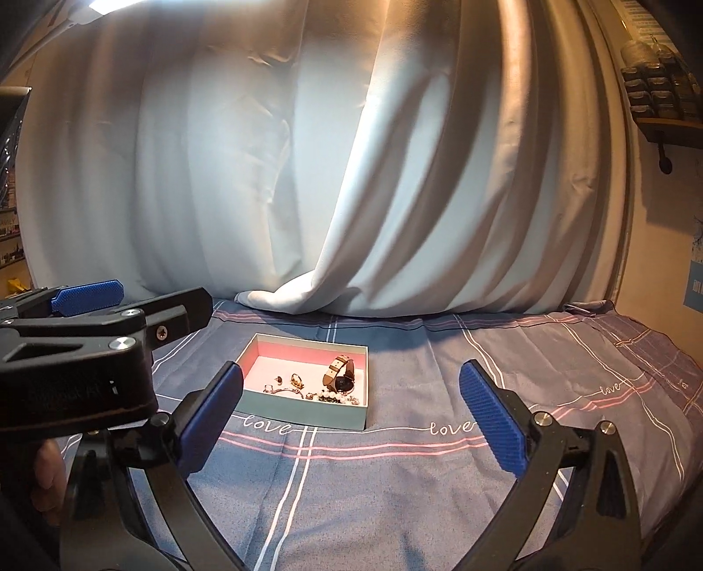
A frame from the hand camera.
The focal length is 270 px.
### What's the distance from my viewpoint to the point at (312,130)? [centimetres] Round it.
Approximately 43 centimetres.

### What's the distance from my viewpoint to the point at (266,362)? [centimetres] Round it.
Approximately 46 centimetres.

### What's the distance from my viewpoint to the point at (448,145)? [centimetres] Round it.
Approximately 43 centimetres.

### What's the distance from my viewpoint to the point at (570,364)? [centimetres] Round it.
Approximately 41 centimetres.

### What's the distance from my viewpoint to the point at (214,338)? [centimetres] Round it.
Approximately 52 centimetres.

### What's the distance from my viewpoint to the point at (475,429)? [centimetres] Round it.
Approximately 31 centimetres.

